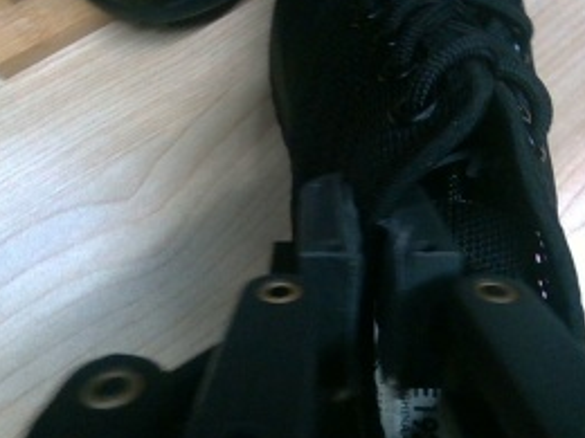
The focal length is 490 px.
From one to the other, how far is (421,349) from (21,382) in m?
0.149

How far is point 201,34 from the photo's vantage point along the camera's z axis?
0.208m

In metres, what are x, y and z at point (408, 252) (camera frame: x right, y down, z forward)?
(0.019, 0.005, 0.079)

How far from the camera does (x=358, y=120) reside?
4.45 inches

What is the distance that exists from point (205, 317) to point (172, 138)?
72 mm

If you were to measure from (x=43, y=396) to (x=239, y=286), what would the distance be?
0.075 meters

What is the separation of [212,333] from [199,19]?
132mm

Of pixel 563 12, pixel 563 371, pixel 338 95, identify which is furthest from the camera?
pixel 563 12

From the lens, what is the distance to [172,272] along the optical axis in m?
0.184

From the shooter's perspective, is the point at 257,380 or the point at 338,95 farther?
the point at 338,95

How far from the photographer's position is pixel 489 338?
6.3 centimetres

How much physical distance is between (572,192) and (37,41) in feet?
0.748

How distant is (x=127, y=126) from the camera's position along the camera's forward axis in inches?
7.71

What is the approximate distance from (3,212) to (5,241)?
0.011 meters

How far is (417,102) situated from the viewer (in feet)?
0.337

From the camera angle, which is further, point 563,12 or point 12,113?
point 563,12

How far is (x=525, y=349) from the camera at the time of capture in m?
0.061

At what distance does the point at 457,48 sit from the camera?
0.346ft

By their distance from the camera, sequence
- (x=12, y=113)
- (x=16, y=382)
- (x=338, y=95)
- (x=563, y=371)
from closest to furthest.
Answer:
(x=563, y=371) → (x=338, y=95) → (x=16, y=382) → (x=12, y=113)

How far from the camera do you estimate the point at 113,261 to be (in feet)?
0.600

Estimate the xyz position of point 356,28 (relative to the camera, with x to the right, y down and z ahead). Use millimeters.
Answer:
(17, -50, 125)

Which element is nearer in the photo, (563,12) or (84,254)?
(84,254)

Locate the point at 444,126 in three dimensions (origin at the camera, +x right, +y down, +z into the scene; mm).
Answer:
(31, -19, 98)
